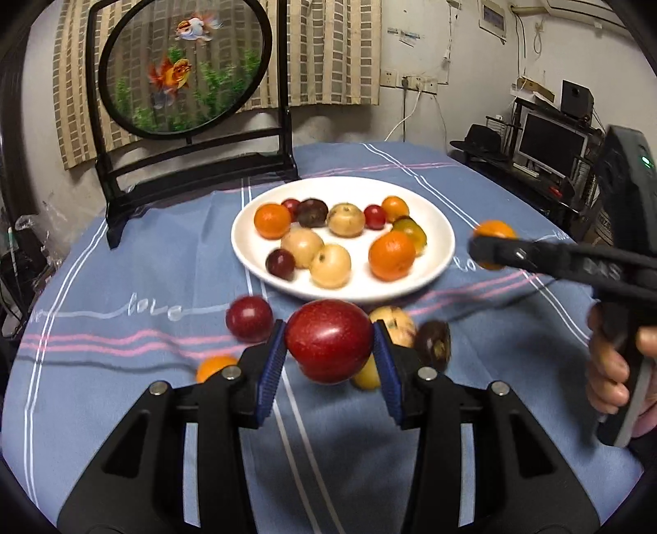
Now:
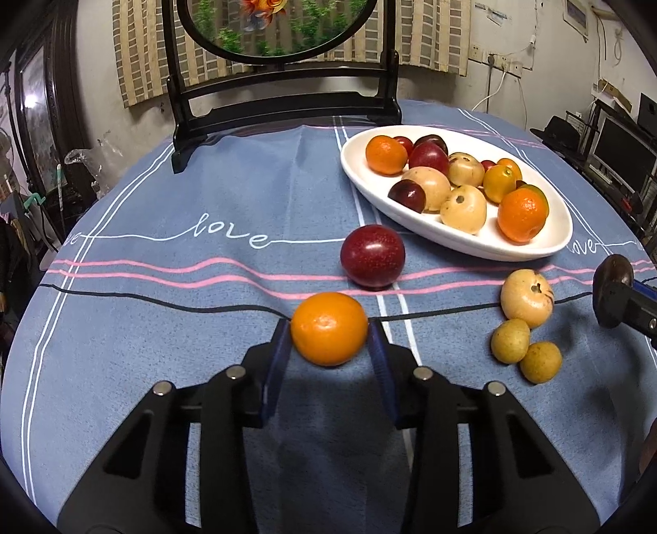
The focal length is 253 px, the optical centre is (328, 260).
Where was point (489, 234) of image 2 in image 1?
[362, 278]
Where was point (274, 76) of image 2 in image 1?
[183, 150]
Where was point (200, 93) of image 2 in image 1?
[123, 171]
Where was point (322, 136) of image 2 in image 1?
[230, 201]
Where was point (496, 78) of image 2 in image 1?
[411, 99]
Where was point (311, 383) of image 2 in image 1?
hidden
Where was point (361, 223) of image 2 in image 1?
[249, 288]
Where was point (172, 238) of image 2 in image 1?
[113, 314]
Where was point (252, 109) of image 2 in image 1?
[169, 182]
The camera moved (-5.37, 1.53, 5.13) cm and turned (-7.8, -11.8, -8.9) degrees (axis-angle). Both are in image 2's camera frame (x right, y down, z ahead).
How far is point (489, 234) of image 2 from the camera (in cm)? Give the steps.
Same point in image 1: (362, 278)
Lens distortion: too large to triangulate
Depth ≈ 18.3 cm
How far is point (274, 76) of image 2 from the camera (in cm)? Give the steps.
Same point in image 1: (183, 150)
Lens distortion: too large to triangulate
Depth ≈ 30.0 cm
